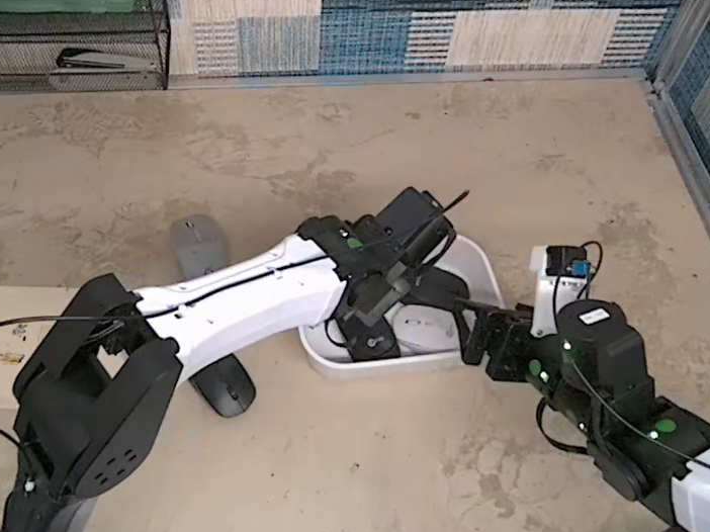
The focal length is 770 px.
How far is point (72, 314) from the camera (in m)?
0.530
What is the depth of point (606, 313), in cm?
66.4
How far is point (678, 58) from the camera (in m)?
1.225
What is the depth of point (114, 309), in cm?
52.4
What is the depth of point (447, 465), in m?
0.858
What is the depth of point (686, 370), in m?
0.921
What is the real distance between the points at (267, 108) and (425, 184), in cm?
26.9
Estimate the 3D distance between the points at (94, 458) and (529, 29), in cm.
97.0
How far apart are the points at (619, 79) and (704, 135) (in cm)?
15.3
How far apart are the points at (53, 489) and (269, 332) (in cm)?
18.7
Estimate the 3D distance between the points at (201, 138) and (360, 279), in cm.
56.6
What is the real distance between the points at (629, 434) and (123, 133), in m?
0.793
